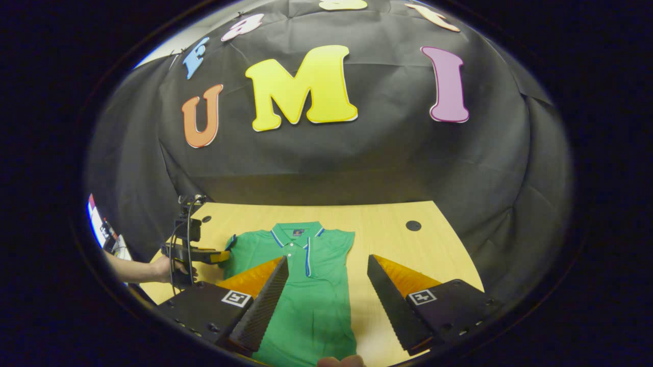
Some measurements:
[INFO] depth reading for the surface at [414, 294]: 65 millimetres
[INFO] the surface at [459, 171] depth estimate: 449 millimetres
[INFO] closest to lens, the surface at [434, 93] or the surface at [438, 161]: The surface at [434, 93]
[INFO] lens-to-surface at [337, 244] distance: 449 millimetres
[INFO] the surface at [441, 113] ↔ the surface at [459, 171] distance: 252 millimetres
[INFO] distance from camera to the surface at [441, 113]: 349 millimetres
